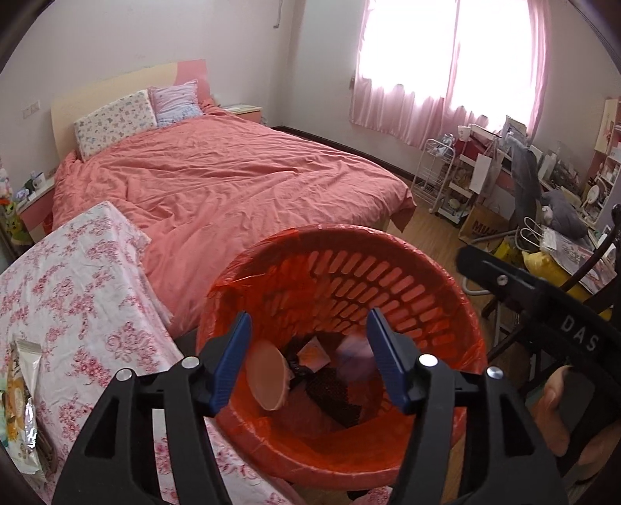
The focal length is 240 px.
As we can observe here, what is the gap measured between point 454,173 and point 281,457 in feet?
6.70

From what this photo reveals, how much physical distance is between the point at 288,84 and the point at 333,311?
301.8 centimetres

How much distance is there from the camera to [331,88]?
7.226ft

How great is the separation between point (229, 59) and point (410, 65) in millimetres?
1765

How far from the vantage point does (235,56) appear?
1806 millimetres

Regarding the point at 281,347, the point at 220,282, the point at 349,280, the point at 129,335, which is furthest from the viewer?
the point at 281,347

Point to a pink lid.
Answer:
(268, 376)

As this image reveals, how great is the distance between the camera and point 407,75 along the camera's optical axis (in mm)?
1610

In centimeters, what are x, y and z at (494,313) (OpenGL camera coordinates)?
(106.8, -35.0, -107.0)

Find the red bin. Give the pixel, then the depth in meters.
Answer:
(428,312), 0.275 meters

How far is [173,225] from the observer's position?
2.095 feet

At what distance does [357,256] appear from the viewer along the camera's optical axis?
0.31m

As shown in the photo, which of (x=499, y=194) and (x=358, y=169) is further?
(x=499, y=194)

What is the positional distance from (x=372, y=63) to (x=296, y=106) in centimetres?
112.7

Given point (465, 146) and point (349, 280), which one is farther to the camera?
point (465, 146)

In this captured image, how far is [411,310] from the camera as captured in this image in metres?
0.30

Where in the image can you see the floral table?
(77, 281)

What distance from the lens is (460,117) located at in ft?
4.95

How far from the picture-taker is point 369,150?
2.35 m

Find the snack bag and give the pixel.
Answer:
(20, 406)

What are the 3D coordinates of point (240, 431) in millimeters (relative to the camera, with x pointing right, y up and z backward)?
(-48, -121, -126)
